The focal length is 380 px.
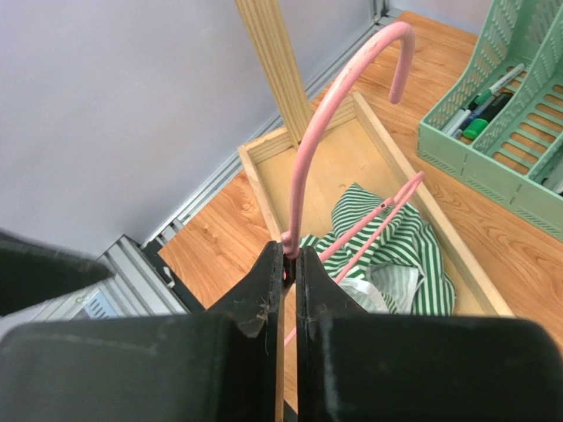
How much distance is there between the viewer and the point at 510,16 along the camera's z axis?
55.1 centimetres

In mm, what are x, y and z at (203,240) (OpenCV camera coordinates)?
(-137, 52, 670)

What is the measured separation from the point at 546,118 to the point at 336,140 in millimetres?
340

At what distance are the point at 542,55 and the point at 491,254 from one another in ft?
0.916

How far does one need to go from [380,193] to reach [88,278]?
1.626ft

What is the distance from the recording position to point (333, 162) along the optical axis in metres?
0.661

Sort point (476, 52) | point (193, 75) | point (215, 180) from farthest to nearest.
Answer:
point (215, 180) → point (193, 75) → point (476, 52)

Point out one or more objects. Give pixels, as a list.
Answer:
- pink hanger [324, 123]

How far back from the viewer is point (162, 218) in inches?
29.82

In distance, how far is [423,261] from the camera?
1.617ft

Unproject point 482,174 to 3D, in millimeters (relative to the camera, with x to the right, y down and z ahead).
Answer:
(287, -52, 529)

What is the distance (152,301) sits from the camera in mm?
642

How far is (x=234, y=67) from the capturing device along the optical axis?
0.673 metres

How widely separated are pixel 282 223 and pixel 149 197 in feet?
0.865

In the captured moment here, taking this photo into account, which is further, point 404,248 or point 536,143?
point 536,143

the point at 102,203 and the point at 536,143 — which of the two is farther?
the point at 102,203

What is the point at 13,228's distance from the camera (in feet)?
1.867

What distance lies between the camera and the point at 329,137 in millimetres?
686
